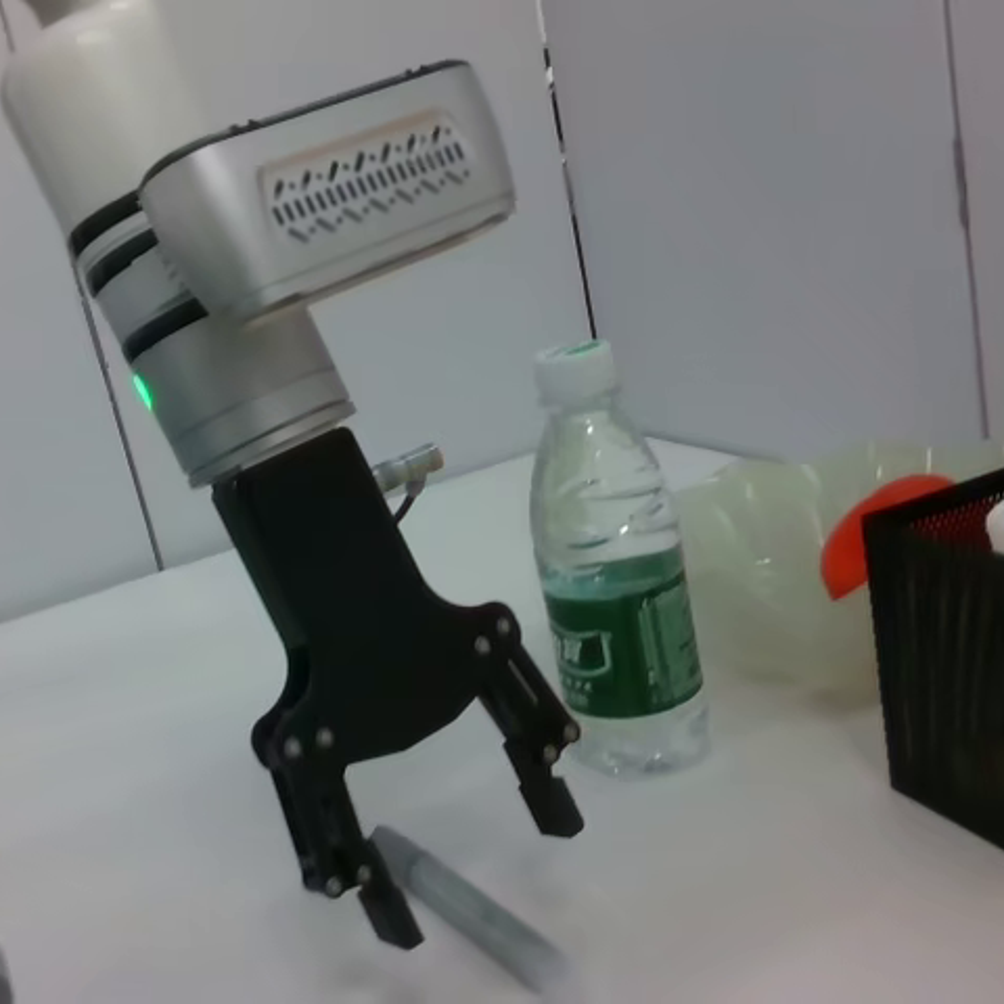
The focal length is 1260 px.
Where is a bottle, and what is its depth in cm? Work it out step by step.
Position in the image: (620, 607)
Endpoints: (576, 346), (643, 774)
Span in pixels = √((643 - 576)² + (774 - 346)²) = 433 px
True span ≈ 18.2 cm
Distance = focal length · true span / span in pixels = 1260 · 18.2 / 433 = 53.0 cm
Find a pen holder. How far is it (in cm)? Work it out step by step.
Position in the image: (961, 626)
Endpoints: (951, 486), (951, 820)
Span in pixels = 820 - 486 = 334 px
True span ≈ 12.0 cm
Distance = focal length · true span / span in pixels = 1260 · 12.0 / 334 = 45.3 cm
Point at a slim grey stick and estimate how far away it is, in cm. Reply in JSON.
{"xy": [475, 919], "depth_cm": 44.7}
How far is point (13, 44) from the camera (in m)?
0.861
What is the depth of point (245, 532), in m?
0.371
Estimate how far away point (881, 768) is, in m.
0.506
